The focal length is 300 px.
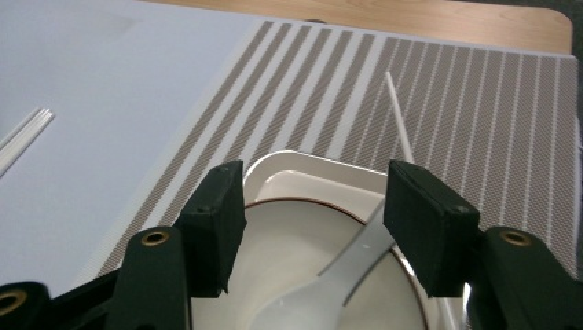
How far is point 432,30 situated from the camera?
314mm

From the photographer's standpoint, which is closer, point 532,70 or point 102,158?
point 532,70

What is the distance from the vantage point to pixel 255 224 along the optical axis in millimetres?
155

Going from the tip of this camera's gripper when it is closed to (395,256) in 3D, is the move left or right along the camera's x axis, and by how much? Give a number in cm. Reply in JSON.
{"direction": "right", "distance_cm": 3.6}

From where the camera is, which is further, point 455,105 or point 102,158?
point 102,158

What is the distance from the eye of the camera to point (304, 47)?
0.993ft

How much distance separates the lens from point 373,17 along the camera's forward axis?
34.1cm

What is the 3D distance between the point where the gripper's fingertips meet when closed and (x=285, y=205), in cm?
4.2

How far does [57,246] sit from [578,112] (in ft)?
1.378

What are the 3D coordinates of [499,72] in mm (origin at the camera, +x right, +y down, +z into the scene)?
(175, -78, 249)

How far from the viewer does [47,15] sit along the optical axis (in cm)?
43.0

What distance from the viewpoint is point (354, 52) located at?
288mm

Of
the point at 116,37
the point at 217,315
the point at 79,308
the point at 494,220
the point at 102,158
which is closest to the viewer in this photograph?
the point at 79,308

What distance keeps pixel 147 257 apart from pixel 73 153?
0.288 metres

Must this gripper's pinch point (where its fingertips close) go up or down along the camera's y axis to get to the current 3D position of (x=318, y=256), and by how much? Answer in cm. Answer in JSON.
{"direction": "down", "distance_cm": 4.2}

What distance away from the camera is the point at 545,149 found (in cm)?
21.0

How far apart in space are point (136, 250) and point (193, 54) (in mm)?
307

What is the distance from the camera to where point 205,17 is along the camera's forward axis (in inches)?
14.12

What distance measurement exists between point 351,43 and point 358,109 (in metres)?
0.084

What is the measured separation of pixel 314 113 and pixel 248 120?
5.9 cm

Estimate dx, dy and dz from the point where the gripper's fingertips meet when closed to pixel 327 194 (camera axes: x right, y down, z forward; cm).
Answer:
(1.8, 1.5, 10.5)

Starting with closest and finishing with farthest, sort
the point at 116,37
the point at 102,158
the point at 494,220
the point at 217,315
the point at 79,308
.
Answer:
the point at 79,308, the point at 217,315, the point at 494,220, the point at 102,158, the point at 116,37

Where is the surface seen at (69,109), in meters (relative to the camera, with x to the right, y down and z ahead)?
(-0.238, -0.060, 0.319)

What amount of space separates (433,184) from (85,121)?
0.338 meters

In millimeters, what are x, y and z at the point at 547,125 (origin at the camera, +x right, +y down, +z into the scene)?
(189, -29, 219)

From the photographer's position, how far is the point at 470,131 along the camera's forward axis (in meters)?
0.227
